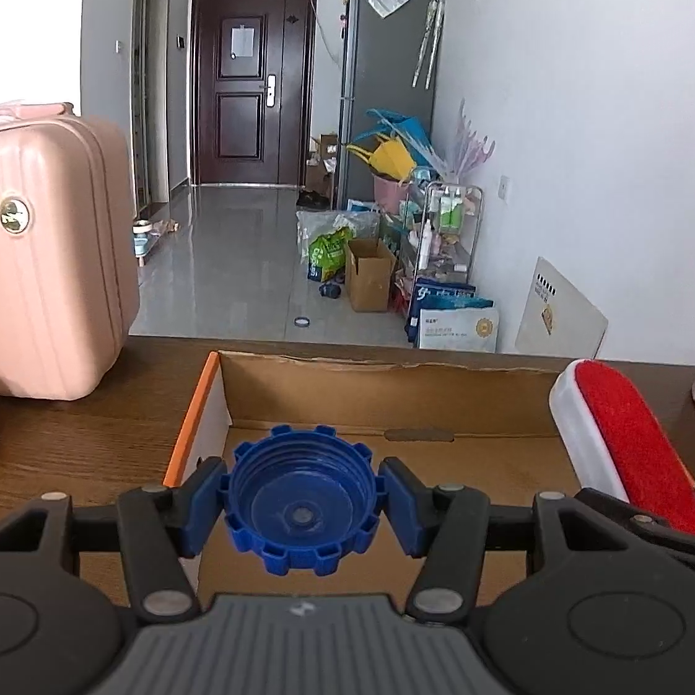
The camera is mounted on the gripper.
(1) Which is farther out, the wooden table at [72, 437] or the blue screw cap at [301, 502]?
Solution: wooden table
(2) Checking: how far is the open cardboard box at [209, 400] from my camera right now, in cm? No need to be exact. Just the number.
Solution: 30
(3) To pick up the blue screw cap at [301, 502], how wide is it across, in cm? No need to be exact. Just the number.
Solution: 5
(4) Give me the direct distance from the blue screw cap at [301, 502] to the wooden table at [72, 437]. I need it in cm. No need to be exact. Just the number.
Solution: 27
